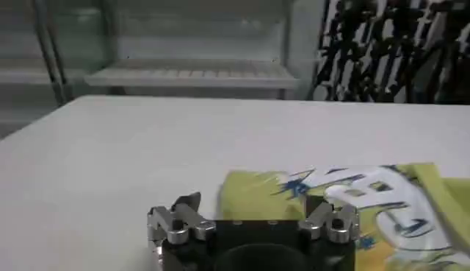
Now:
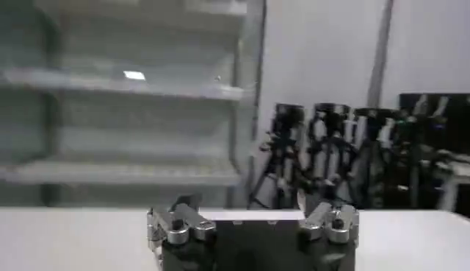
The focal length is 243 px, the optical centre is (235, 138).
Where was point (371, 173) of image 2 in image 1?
[441, 78]
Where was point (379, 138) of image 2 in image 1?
[459, 39]
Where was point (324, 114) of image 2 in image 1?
[395, 10]
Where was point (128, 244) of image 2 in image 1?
[236, 122]
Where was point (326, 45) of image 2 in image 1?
out of view
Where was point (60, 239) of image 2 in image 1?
[177, 117]
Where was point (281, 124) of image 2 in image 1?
[344, 23]
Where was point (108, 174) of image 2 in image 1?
[174, 78]
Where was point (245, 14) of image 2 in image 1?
out of view
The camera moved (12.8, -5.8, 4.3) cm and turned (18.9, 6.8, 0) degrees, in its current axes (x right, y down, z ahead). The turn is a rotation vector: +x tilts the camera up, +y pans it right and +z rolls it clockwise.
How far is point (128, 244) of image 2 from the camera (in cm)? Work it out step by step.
In image 1: (236, 122)
Lens distortion: small
Corrected for the turn = (236, 122) rotated by (-18.9, -6.8, 0) degrees = (206, 204)
Disparity in x = 206 − 128 = 78 px
Pixels from centre = 206 − 235 = -29 px
Depth = (focal length × move right − pixels from centre × move ahead) / disparity = (243 × 12.8 − (-29) × 4.3) / 78 = (3110.4 − (-124.7)) / 78 = 3235.1 / 78 = 41.5 cm
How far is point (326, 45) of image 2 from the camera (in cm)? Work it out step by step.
In image 1: out of view, so can't triangulate
Estimated depth ≈ 162.9 cm
